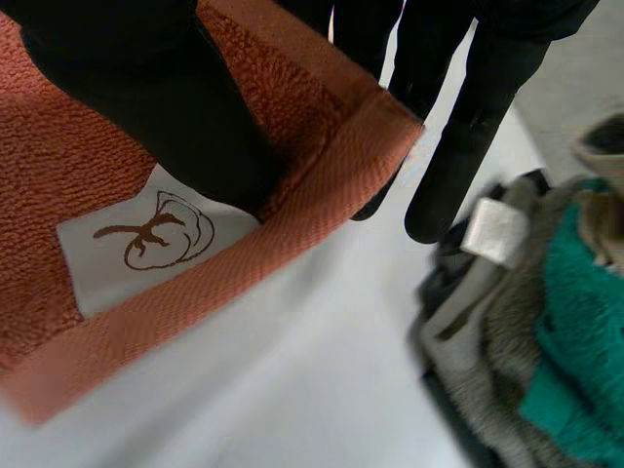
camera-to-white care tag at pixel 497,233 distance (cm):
25.0
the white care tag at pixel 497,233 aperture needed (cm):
3.5
